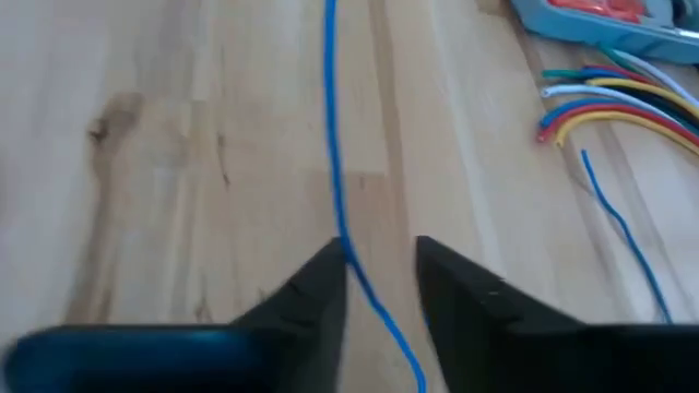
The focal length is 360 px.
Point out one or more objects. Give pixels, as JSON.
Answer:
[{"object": "blue wire", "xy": [331, 130]}]

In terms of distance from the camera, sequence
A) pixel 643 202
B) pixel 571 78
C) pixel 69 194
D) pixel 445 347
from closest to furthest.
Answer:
1. pixel 445 347
2. pixel 69 194
3. pixel 643 202
4. pixel 571 78

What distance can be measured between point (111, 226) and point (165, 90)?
66 millimetres

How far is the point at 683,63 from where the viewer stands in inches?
11.74

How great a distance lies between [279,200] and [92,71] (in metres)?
0.10

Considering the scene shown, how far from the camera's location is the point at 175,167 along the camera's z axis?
146mm

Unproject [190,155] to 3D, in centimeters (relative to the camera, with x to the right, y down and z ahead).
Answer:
(-6.7, -1.7, 15.0)

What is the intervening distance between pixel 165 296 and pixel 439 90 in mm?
176

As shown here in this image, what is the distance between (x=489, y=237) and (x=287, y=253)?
102mm

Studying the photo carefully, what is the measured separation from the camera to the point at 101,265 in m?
0.12

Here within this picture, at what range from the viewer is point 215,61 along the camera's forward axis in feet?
0.57

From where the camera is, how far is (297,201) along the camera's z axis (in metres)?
0.16

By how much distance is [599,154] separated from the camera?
9.02 inches

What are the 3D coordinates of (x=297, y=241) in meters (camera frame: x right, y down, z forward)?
(-0.021, 0.020, 0.149)

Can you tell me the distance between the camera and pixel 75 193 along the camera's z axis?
132 mm

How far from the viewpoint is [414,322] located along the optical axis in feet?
0.49

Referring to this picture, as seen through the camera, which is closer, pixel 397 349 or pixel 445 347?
pixel 445 347
